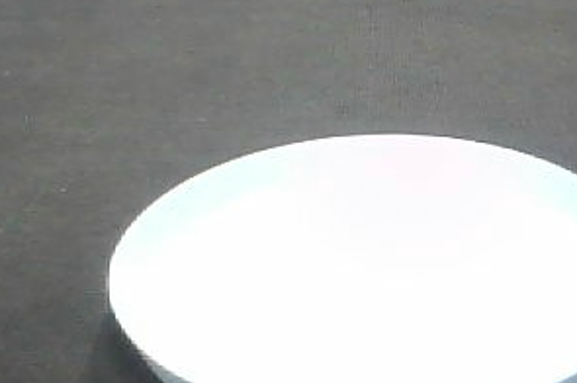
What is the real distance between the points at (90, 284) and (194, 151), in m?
0.122
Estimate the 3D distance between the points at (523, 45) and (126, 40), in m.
0.260
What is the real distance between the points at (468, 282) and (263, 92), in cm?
23.2
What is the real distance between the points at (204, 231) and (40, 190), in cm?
9.9
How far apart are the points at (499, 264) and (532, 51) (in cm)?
26.8
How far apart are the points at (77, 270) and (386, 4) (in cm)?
37.4
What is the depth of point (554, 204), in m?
0.383
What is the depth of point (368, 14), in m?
0.672
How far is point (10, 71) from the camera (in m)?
0.583
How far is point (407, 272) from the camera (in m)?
0.351
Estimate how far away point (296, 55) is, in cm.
59.4
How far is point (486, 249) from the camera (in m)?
0.366
